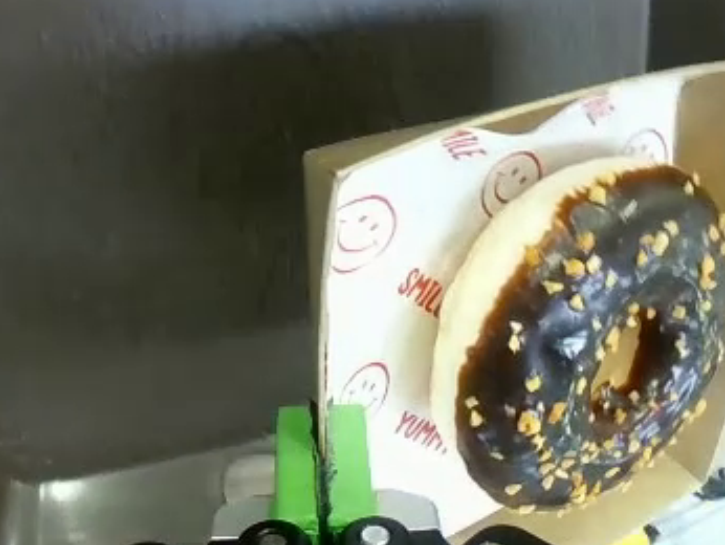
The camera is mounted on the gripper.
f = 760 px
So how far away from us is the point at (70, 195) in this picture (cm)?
20.1 centimetres.
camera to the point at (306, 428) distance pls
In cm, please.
The point at (306, 428) sits about 13.3 centimetres away.
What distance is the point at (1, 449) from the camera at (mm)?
It's about 228 millimetres away.
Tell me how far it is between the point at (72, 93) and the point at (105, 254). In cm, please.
Somewhere around 4.9 centimetres.
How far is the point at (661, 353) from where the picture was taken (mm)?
I'd estimate 169 millimetres.
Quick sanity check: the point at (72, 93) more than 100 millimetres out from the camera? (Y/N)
Y
